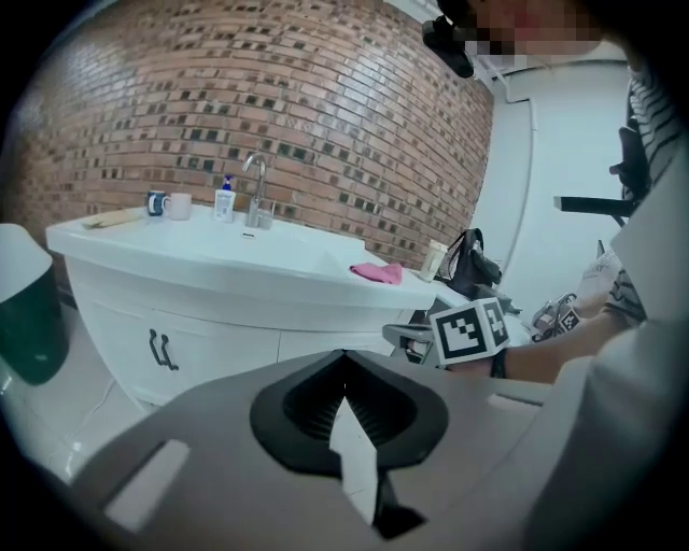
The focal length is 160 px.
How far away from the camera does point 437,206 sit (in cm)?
88.9

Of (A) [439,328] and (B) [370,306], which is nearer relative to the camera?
(A) [439,328]

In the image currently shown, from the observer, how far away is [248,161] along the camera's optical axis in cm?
38.4

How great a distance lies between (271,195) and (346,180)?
328mm

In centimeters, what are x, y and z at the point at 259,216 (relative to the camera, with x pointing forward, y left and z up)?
(55.9, 31.8, 21.0)

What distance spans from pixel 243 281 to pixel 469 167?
1.428 metres

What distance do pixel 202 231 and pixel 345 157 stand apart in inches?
24.38

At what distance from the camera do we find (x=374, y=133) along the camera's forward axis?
0.615 metres

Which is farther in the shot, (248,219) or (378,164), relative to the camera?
(378,164)

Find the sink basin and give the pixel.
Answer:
(215, 257)

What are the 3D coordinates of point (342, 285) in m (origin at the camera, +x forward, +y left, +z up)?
(0.275, 0.002, -0.023)

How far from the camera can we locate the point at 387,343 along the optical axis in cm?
44.4

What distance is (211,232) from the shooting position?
399mm

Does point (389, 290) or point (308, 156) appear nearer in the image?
point (389, 290)

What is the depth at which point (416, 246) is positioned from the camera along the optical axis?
95.5 centimetres

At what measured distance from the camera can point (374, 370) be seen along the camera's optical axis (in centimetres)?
7.5

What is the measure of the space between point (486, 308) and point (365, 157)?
761 millimetres

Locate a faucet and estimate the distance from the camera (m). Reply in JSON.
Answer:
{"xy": [252, 214], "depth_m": 0.541}

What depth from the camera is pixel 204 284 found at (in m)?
0.198
